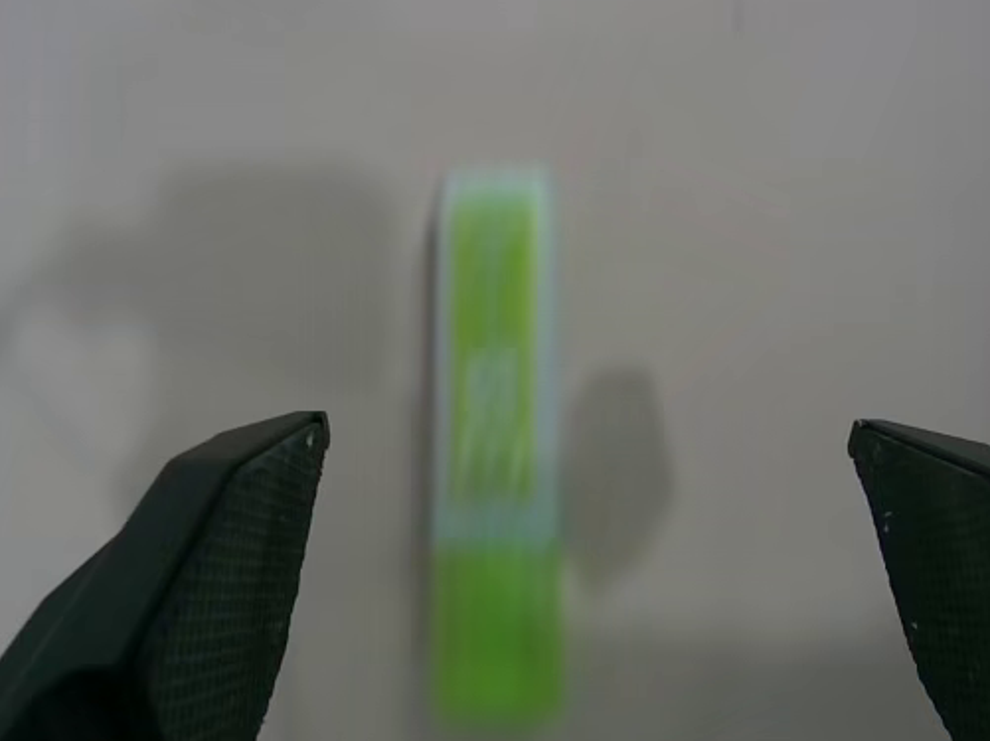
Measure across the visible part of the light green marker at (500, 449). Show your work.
Actual size ≈ 2.6 cm
Opposite edges: (430, 450), (557, 449)
Apparent size = sqrt((557 - 430)^2 + (450 - 449)^2) = 127 px
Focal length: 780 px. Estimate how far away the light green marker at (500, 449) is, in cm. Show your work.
Distance = focal length * actual size / apparent size = 780 * 2.6 / 127 = 16.0 cm
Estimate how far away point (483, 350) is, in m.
0.164
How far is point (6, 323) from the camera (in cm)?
18.3
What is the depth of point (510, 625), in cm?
15.5
